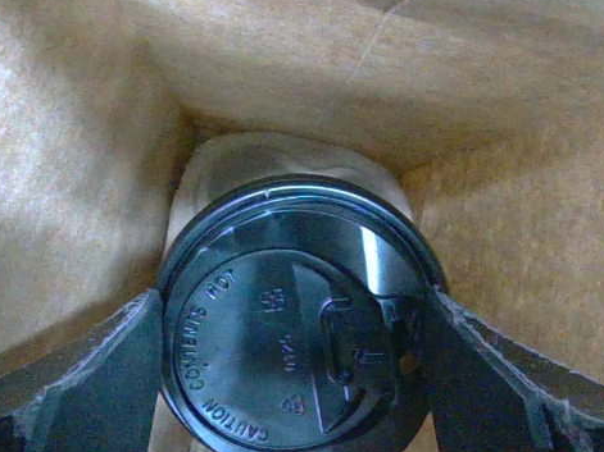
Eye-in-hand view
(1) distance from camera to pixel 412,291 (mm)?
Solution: Pixel 412,291 sits about 137 mm away.
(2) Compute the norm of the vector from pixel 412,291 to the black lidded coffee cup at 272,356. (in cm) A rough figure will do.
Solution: roughly 4 cm
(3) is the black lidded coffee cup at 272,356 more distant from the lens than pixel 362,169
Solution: no
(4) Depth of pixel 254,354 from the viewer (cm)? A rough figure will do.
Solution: 14 cm or so.
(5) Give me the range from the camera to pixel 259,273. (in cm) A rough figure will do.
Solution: Estimated at 14 cm.
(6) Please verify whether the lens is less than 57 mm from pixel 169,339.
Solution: no
